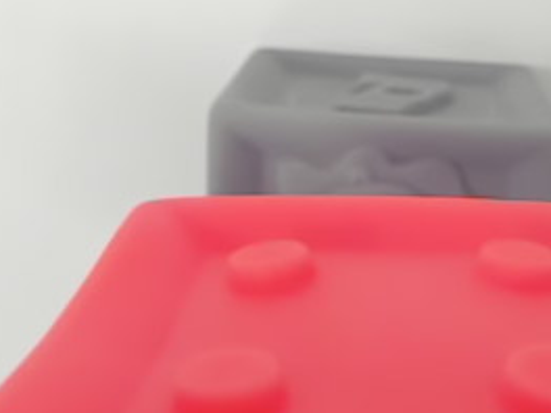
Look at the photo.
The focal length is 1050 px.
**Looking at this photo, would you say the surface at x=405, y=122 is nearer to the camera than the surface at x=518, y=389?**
No

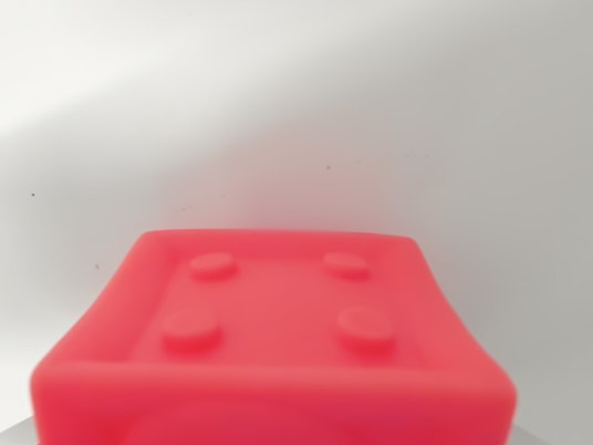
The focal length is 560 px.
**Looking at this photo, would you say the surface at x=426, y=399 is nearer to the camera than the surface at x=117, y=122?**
Yes

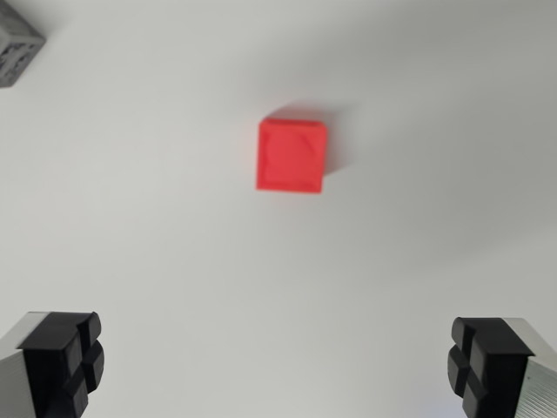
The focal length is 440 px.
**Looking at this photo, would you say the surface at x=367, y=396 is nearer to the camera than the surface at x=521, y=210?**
No

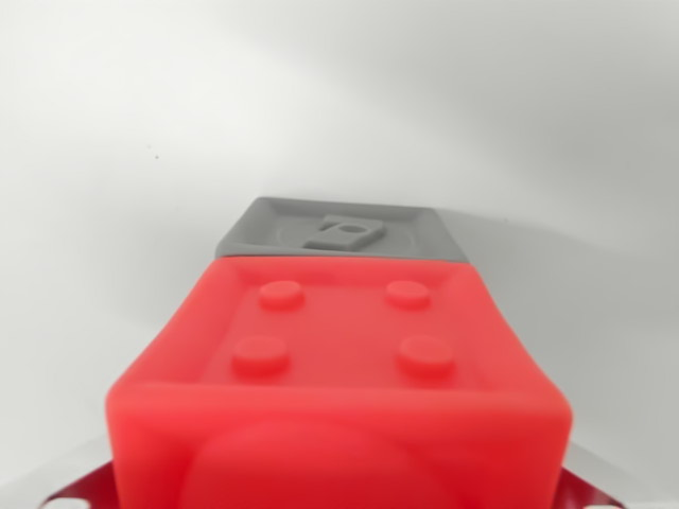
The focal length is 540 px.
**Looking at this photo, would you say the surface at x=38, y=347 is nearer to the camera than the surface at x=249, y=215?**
No

